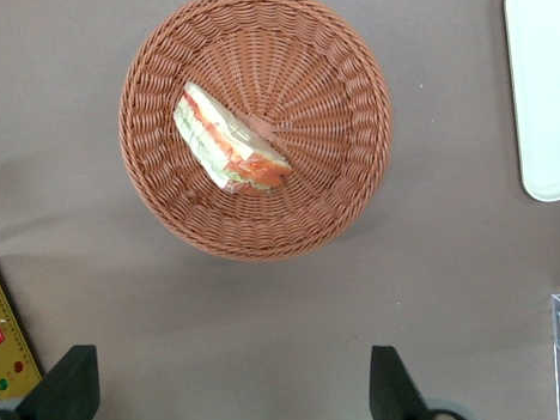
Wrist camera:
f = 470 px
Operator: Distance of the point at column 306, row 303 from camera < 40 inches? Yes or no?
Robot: yes
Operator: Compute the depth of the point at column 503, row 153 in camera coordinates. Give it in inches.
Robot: 21.9 inches
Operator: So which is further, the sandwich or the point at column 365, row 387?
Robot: the point at column 365, row 387
